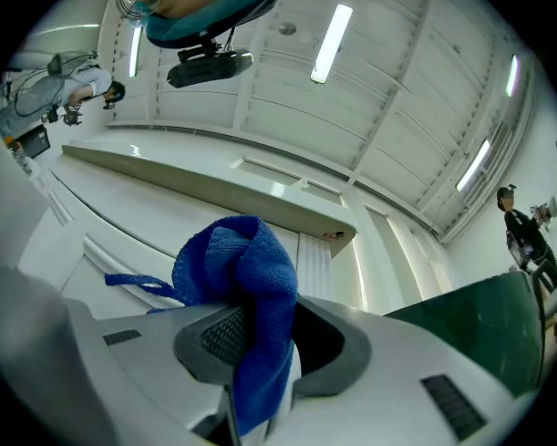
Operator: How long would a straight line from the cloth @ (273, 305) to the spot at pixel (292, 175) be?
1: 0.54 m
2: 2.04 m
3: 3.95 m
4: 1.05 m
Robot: 2
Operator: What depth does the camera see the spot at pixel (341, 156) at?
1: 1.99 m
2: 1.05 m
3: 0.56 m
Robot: 1
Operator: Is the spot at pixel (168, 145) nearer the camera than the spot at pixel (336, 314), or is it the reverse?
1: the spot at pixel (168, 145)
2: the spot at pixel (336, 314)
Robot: 2
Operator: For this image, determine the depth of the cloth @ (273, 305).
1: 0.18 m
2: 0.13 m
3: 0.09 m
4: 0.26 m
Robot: 3
